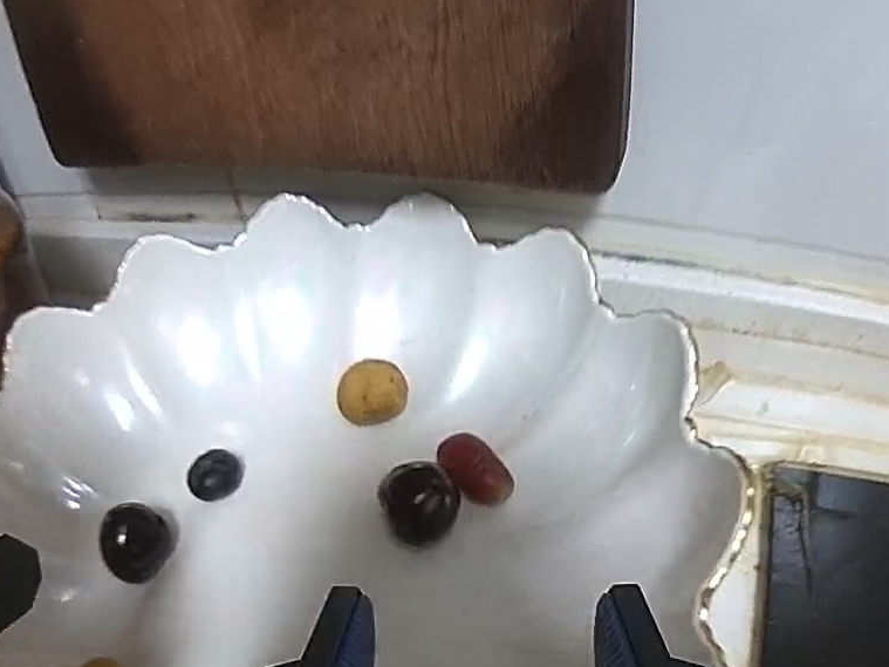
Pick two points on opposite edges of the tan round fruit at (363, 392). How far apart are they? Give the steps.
Actual size ≈ 2.9 cm
Opposite edges: (336, 392), (408, 392)
Size in the image = 408 − 336 = 72 px
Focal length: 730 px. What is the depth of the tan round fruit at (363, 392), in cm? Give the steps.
Depth = focal length × actual size / size in the image = 730 × 2.9 / 72 = 29.4 cm
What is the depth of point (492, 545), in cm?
24.8
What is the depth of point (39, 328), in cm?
25.6
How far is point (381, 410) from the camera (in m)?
0.28
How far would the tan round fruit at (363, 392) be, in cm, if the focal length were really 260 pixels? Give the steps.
Depth = focal length × actual size / size in the image = 260 × 2.9 / 72 = 10.5 cm
